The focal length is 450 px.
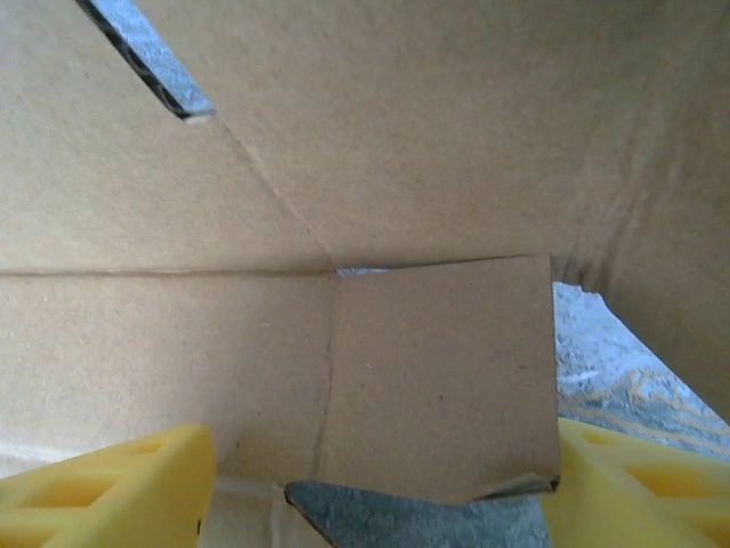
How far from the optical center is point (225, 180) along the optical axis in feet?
0.24

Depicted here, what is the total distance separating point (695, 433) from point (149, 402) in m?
0.13

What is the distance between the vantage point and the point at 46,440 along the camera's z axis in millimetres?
112

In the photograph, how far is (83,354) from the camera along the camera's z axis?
0.369ft

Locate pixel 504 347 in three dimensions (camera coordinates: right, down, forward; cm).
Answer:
(2.7, 1.4, 8.6)

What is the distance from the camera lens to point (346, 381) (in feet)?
0.32

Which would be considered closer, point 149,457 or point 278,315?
point 149,457

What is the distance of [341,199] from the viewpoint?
0.250ft

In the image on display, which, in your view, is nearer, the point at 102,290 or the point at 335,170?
the point at 335,170

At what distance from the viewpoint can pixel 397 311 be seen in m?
0.10

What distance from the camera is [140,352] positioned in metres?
0.11

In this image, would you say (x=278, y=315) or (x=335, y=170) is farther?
(x=278, y=315)

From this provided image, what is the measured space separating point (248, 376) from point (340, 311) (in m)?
0.03

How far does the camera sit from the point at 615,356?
0.11m

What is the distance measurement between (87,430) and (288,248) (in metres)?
0.07

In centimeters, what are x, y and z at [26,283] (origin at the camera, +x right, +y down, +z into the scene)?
(-9.2, 0.2, 11.9)

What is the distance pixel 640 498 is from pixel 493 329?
36 mm
